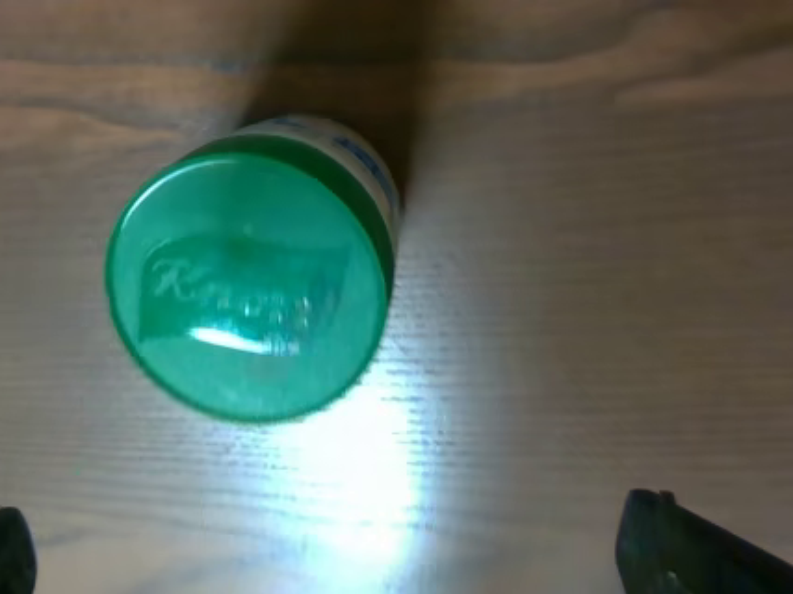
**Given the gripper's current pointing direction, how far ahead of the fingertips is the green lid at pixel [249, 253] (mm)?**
51 mm.

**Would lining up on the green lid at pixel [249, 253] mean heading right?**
No.

